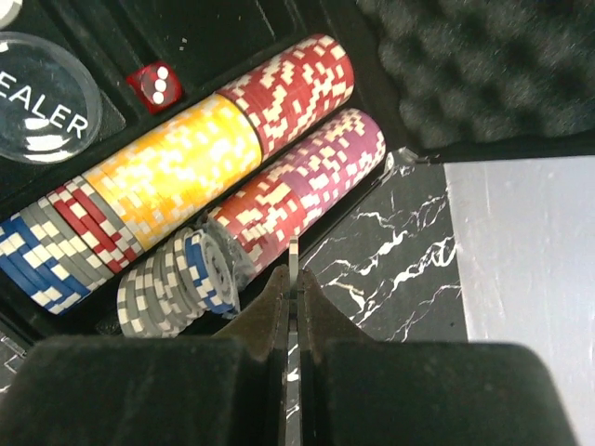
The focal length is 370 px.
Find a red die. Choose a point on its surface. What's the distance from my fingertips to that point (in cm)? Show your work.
Where the fingertips would meet: at (294, 275), depth ≈ 14.9 cm
Red die: at (153, 84), depth ≈ 15.6 cm
Ahead = object depth - fingertip depth = 15.6 - 14.9 = 0.7 cm
Right of the fingertips ≈ -6.1 cm
Down from the fingertips ≈ -8.1 cm
Distance = sqrt(ahead^2 + right^2 + down^2) = sqrt(0.7^2 + (-6.1)^2 + (-8.1)^2) = 10.2 cm
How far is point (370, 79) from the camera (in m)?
0.204
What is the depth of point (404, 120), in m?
0.220
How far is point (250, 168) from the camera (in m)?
0.173
